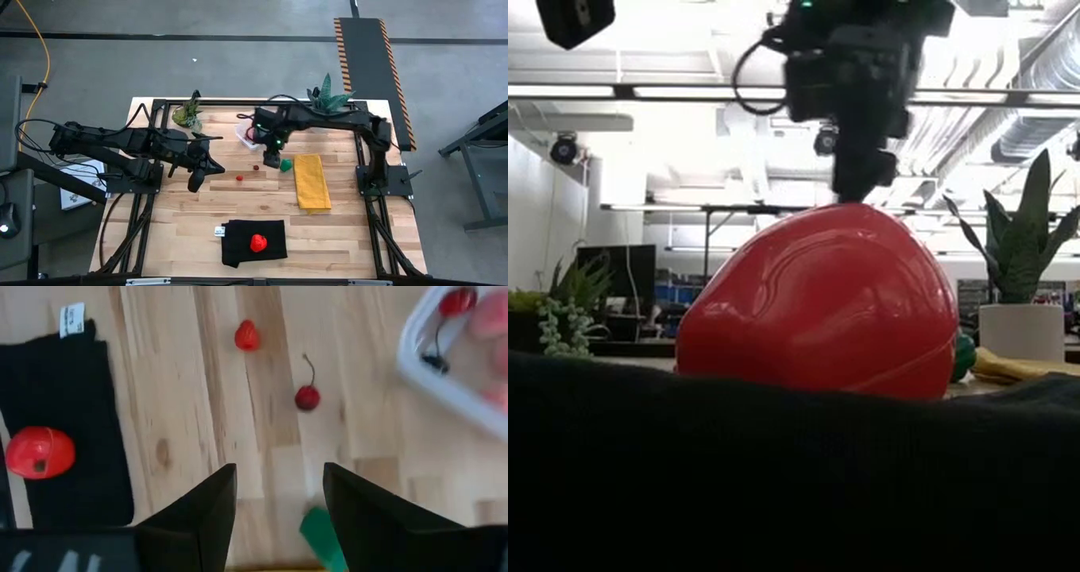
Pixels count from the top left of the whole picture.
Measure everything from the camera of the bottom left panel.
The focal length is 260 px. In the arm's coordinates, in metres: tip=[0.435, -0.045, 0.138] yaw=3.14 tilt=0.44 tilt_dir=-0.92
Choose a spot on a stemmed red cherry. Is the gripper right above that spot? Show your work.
Stemmed red cherry: at (308, 398)
Going straight down, the gripper lands at: (311, 447)
Gap right in the image ≈ -0.001 m
Gap up in the image ≈ 0.046 m
Image right, in the arm's axes = (cos(yaw), sin(yaw)) = (cos(3.14), sin(3.14)) = (-1.000, 0.002)
Image up, in the arm's axes = (-sin(yaw), cos(yaw)) = (-0.002, -1.000)
Move = gap right × image right + gap up × image up = -0.001 × (-1.000, 0.002) + 0.046 × (-0.002, -1.000) = (0.001, -0.046) m
New position = tip + move = (0.435, -0.045) + (0.001, -0.046) = (0.436, -0.091) m
Length of the move = √(0.001² + (-0.046)²) = 0.046 m
Lined up (within 0.02 m)? 0.046 ≥ 0.02, so no
